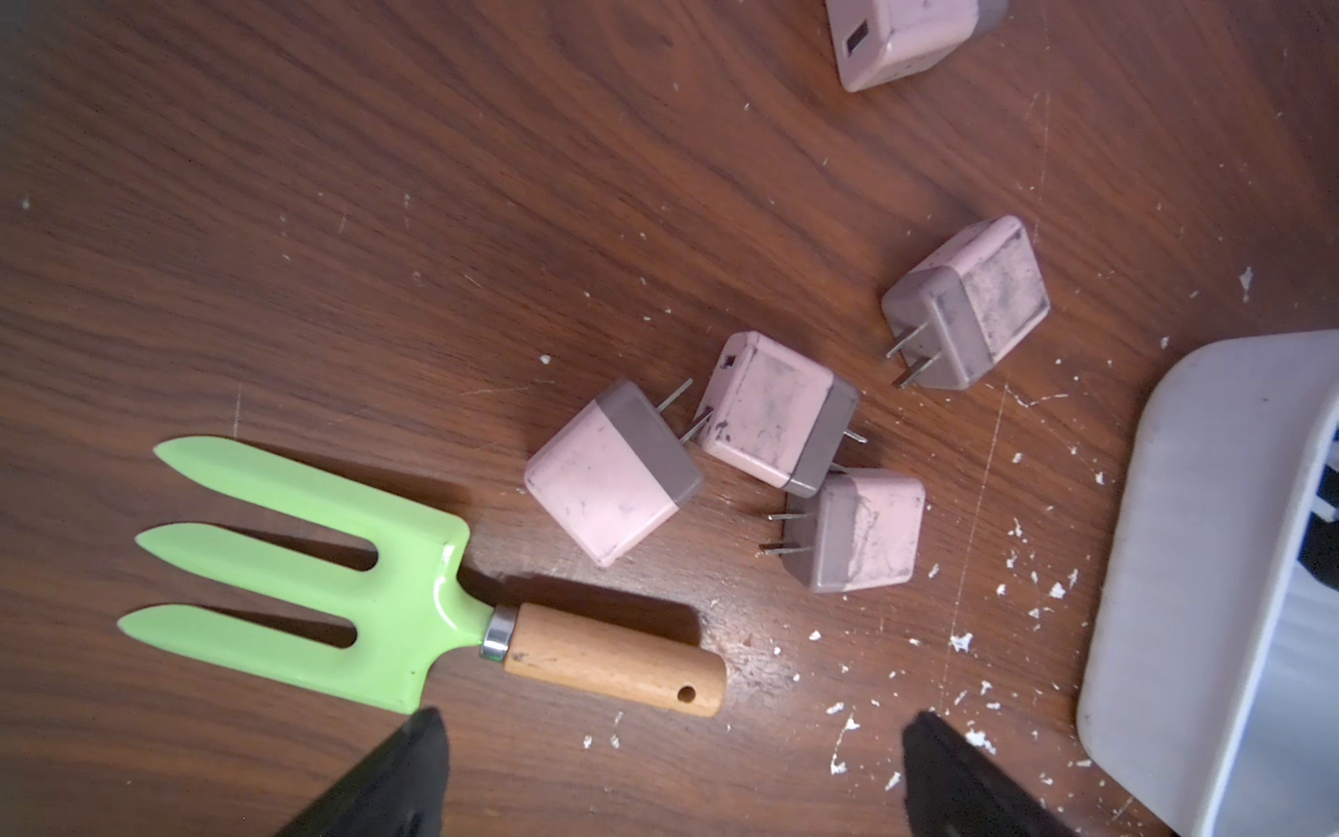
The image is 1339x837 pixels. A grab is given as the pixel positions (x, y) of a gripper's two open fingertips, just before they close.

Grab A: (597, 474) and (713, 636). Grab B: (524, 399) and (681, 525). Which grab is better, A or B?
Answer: B

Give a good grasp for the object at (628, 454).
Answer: [[546, 389], [666, 530]]

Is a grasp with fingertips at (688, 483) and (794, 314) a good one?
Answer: No

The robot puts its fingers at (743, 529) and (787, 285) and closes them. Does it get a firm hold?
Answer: Yes

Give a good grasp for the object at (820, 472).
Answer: [[764, 583], [819, 348]]

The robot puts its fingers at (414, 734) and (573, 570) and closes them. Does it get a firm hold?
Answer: Yes

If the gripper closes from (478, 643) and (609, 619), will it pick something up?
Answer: No

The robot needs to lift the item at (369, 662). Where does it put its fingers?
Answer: [[440, 737], [504, 548]]

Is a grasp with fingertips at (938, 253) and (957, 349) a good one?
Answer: No

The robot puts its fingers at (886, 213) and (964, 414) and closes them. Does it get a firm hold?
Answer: Yes

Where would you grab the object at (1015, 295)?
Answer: [[924, 182], [969, 407]]

